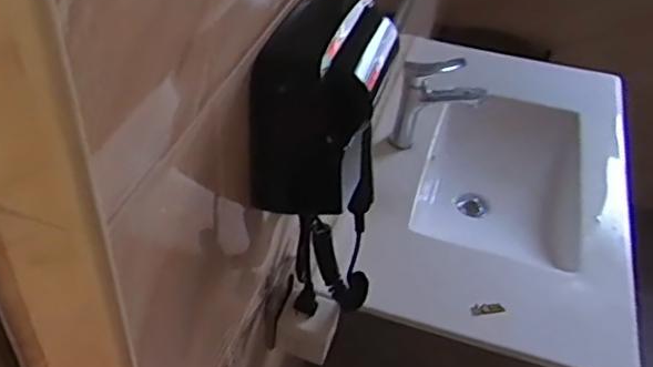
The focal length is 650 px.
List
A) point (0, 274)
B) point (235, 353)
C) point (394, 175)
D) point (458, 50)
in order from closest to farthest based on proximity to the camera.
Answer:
point (0, 274) → point (235, 353) → point (394, 175) → point (458, 50)

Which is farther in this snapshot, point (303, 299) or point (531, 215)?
point (531, 215)

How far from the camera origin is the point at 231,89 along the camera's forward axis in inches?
18.53

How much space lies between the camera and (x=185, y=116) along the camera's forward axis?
402 mm

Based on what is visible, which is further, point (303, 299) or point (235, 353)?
point (303, 299)

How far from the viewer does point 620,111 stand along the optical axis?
1.326 meters

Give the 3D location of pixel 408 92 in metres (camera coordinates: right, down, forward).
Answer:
(0.140, -0.156, 1.111)

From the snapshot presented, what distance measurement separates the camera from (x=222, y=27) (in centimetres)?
43.2

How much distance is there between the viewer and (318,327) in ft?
2.540

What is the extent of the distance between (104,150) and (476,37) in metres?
2.088

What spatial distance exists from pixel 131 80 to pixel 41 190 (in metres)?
0.073

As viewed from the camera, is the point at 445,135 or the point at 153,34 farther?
the point at 445,135

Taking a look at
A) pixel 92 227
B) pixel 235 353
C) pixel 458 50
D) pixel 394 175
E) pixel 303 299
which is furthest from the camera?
pixel 458 50

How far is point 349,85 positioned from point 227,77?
11.2cm

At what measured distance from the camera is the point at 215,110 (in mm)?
449

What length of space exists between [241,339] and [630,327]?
58.4cm

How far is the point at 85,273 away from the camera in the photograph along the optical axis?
360 mm

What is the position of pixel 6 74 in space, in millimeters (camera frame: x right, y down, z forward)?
(-142, -48, 277)

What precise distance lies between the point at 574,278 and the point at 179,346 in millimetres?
675

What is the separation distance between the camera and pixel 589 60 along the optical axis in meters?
2.730

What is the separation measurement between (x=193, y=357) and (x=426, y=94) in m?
0.680

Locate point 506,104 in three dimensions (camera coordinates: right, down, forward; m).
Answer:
(0.357, -0.158, 1.306)

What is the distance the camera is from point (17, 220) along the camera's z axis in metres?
0.349
